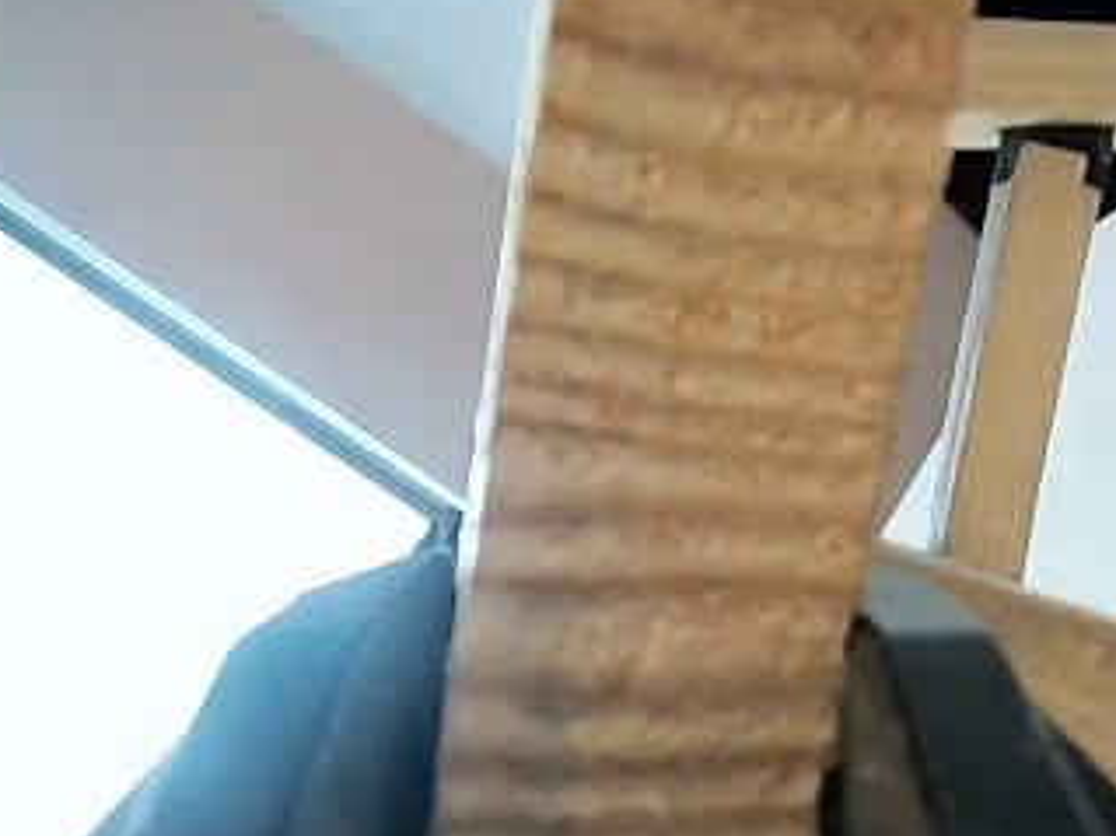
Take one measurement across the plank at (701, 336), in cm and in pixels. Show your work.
True size ≈ 2.9 cm
Opposite edges: (501, 304), (902, 369)
Size in the image = √((902 − 501)² + (369 − 304)²) = 406 px
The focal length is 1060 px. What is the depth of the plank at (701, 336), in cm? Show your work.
Depth = focal length × true size / size in the image = 1060 × 2.9 / 406 = 7.6 cm
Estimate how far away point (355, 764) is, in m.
0.068
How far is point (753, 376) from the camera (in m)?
0.075
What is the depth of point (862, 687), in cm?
7.6
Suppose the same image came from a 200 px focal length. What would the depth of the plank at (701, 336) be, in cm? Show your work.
Depth = focal length × true size / size in the image = 200 × 2.9 / 406 = 1.4 cm
